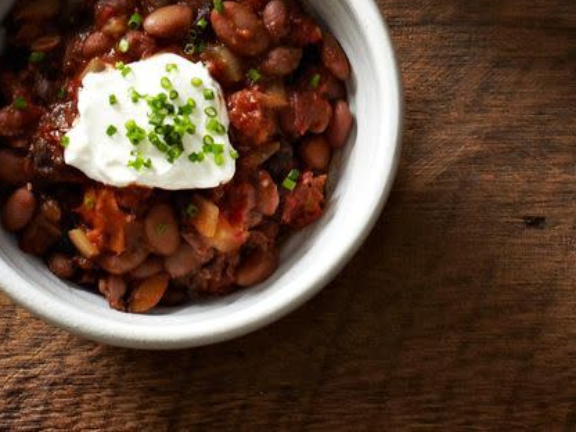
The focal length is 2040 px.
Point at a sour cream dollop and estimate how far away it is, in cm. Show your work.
Location: (153, 126)
Opposite edges: (75, 121), (227, 132)
Size in the image = sqrt((227 - 75)**2 + (132 - 121)**2) = 152 px
Real size ~ 4.2 cm
Depth = focal length * real size / size in the image = 2040 * 4.2 / 152 = 56.4 cm
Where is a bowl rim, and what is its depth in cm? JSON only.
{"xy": [121, 321], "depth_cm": 55.5}
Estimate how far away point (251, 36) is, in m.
0.575
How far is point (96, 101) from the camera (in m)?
0.559
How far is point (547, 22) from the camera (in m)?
0.631
